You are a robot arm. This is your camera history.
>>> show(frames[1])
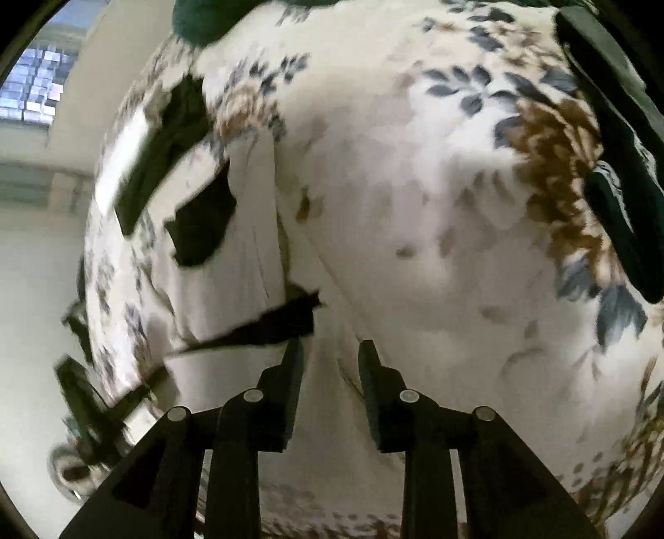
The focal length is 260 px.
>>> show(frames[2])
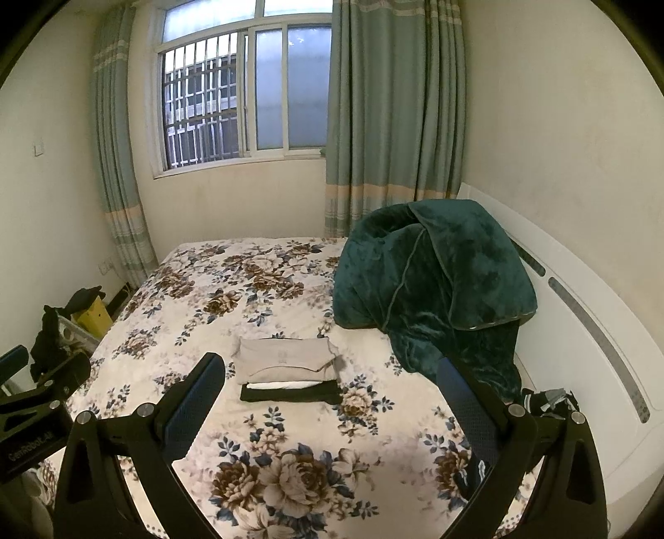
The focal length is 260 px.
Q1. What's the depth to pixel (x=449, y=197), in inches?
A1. 55.4 in

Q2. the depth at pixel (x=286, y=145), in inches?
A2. 55.1 in

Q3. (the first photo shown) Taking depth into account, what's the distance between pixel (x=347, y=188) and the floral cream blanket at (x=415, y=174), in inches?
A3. 2.3 in

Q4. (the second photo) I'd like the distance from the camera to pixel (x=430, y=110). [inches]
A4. 43.3 in

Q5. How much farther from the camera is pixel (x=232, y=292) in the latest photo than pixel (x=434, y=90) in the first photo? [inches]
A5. 33.8 in

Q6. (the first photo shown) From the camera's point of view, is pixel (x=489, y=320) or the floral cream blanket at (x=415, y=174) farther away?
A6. the floral cream blanket at (x=415, y=174)

